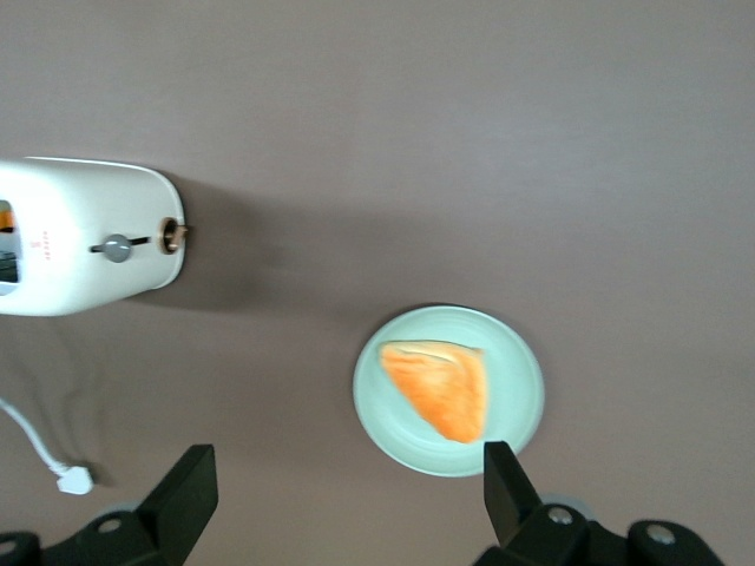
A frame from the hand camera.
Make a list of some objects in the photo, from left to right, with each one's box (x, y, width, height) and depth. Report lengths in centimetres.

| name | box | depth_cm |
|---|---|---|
| white power plug | [57, 466, 36, 29] | 57.8 |
| light green plate | [353, 305, 191, 171] | 49.0 |
| toast slice | [380, 341, 107, 102] | 46.4 |

